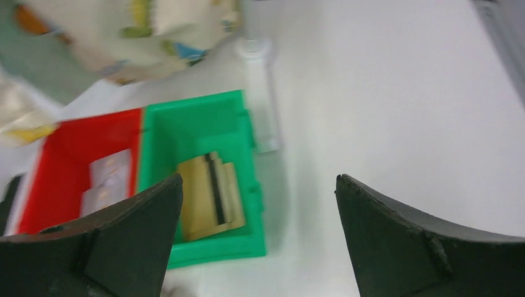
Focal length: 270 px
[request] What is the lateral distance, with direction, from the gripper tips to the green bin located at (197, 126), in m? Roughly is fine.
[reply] 0.08 m left
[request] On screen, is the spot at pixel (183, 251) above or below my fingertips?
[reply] below
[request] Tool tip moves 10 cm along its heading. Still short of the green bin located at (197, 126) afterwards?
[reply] yep
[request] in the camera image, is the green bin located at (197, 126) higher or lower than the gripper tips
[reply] higher
